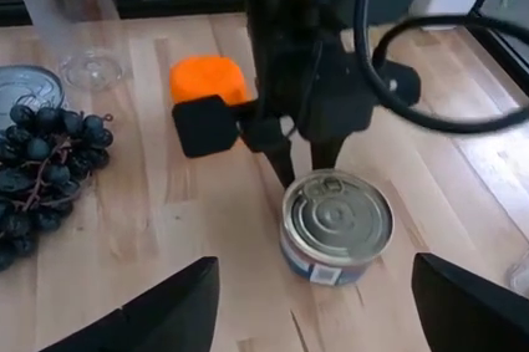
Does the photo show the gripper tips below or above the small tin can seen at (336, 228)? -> Below
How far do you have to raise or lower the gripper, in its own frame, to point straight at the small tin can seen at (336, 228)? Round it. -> 6 centimeters down
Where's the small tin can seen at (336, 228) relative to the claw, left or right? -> Right
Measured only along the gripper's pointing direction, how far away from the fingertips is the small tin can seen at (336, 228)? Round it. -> Roughly 16 centimeters
